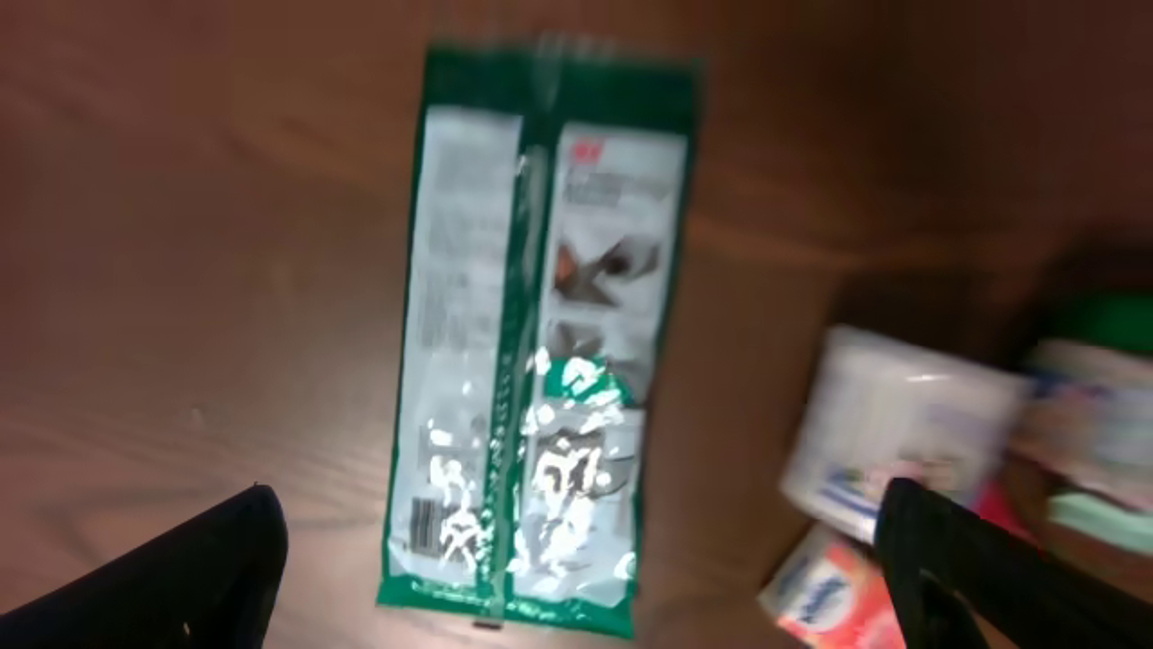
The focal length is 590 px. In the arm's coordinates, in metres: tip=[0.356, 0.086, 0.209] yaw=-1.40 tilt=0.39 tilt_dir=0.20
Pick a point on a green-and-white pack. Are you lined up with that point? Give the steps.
Green-and-white pack: pixel (1099, 361)
Where the gripper would land: (577, 379)
Error right in the image: about 0.228 m
Error up in the image: about 0.015 m
Image right, in the arm's axes = (cos(yaw), sin(yaw)) = (cos(-1.40), sin(-1.40)) = (0.170, -0.985)
Image up, in the arm's axes = (-sin(yaw), cos(yaw)) = (0.985, 0.170)
Move = error right * image right + error up * image up = 0.228 * (0.170, -0.985) + 0.015 * (0.985, 0.170) = (0.054, -0.222) m
Target = tip + move = (0.356, 0.086) + (0.054, -0.222) = (0.410, -0.136) m
Distance to move = sqrt(0.054^2 + (-0.222)^2) = 0.228 m
Lined up (within 0.02 m)? 0.228 >= 0.02, so no
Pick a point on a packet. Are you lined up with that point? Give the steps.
Packet: pixel (532, 343)
Where the gripper would land: (577, 379)
Error right in the image: about -0.022 m
Error up in the image: about 0.018 m
Image right, in the arm's axes = (cos(yaw), sin(yaw)) = (cos(-1.40), sin(-1.40)) = (0.170, -0.985)
Image up, in the arm's axes = (-sin(yaw), cos(yaw)) = (0.985, 0.170)
Move = error right * image right + error up * image up = -0.022 * (0.170, -0.985) + 0.018 * (0.985, 0.170) = (0.014, 0.025) m
Target = tip + move = (0.356, 0.086) + (0.014, 0.025) = (0.370, 0.111) m
Distance to move = sqrt(0.014^2 + 0.025^2) = 0.029 m
Lined up (within 0.02 m)? 0.029 >= 0.02, so no
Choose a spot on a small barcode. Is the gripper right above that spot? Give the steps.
Small barcode: pixel (427, 523)
Where the gripper would land: (577, 379)
Error right in the image: about -0.079 m
Error up in the image: about -0.081 m
Image right, in the arm's axes = (cos(yaw), sin(yaw)) = (cos(-1.40), sin(-1.40)) = (0.170, -0.985)
Image up, in the arm's axes = (-sin(yaw), cos(yaw)) = (0.985, 0.170)
Move = error right * image right + error up * image up = -0.079 * (0.170, -0.985) + (-0.081) * (0.985, 0.170) = (-0.093, 0.064) m
Target = tip + move = (0.356, 0.086) + (-0.093, 0.064) = (0.263, 0.150) m
Distance to move = sqrt((-0.093)^2 + 0.064^2) = 0.113 m
Lined up (within 0.02 m)? 0.113 >= 0.02, so no
